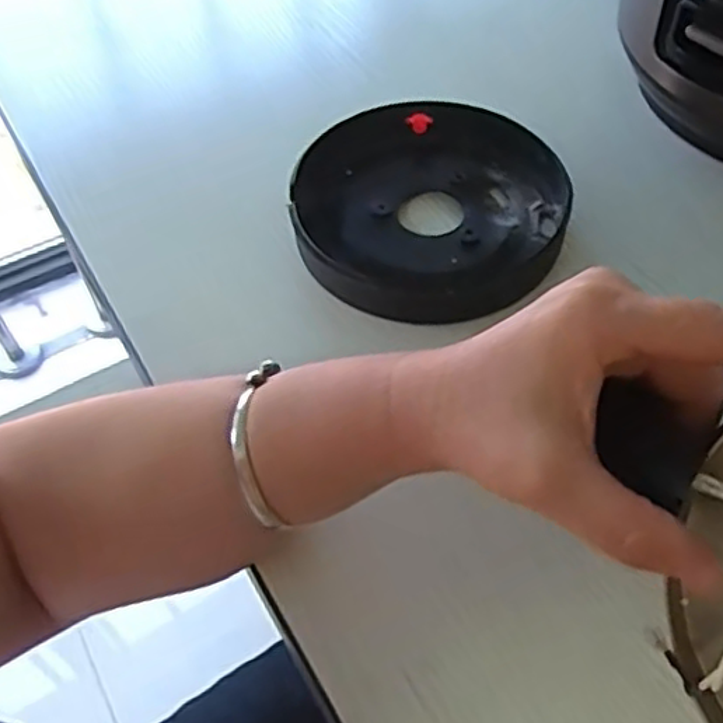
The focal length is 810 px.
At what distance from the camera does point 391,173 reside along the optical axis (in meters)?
0.486

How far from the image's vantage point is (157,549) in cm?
33.1

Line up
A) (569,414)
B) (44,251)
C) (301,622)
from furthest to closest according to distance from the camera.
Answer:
1. (44,251)
2. (301,622)
3. (569,414)

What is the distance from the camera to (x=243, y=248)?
1.222m

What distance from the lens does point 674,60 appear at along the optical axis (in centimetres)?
44.6

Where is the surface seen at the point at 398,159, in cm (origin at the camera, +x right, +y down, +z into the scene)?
(2.5, -12.7, 49.1)

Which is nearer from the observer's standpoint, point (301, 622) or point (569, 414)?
point (569, 414)

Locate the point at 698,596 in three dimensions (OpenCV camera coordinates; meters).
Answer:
(0.107, 0.072, 0.250)

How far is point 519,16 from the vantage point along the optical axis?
0.998 metres

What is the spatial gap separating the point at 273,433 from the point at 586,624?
0.475 feet

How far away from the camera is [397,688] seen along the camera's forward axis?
32.0cm

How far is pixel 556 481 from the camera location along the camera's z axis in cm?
22.3

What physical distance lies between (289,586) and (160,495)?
64 millimetres

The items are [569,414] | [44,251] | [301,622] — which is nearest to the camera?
[569,414]

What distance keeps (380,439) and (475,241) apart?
19.1 centimetres

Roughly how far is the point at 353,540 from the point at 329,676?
0.053 m

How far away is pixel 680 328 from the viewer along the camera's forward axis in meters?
0.218

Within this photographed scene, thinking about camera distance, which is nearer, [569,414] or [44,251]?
[569,414]

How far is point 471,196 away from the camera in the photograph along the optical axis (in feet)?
1.503

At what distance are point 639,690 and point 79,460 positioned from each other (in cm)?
23.0

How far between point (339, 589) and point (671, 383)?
0.542ft

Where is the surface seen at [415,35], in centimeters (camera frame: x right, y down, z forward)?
(8.1, -47.1, 111.5)
